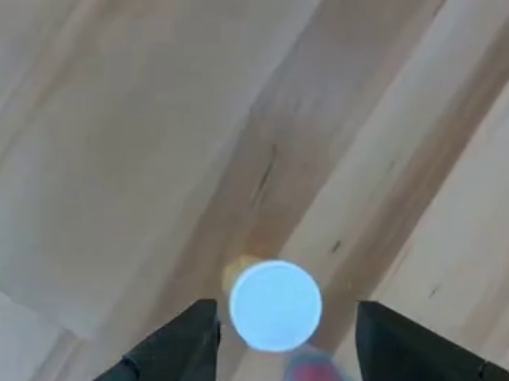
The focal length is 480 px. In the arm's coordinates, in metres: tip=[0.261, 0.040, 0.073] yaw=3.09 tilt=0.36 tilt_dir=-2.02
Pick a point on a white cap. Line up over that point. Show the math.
White cap: pixel (273, 295)
Spot straight below the gripper: (277, 308)
Error right in the picture ≈ -0.001 m
Error up in the picture ≈ 0.004 m
Picture right, in the arm's axes = (cos(yaw), sin(yaw)) = (cos(3.09), sin(3.09)) = (-0.999, 0.052)
Picture up, in the arm's axes = (-sin(yaw), cos(yaw)) = (-0.052, -0.999)
Move = error right * picture right + error up * picture up = -0.001 * (-0.999, 0.052) + 0.004 * (-0.052, -0.999) = (0.001, -0.004) m
Goal = tip + move = (0.261, 0.040) + (0.001, -0.004) = (0.262, 0.036) m
Length of the move = sqrt(0.001^2 + (-0.004)^2) = 0.004 m
Lined up before moving (within 0.02 m)? 0.004 < 0.02, so yes
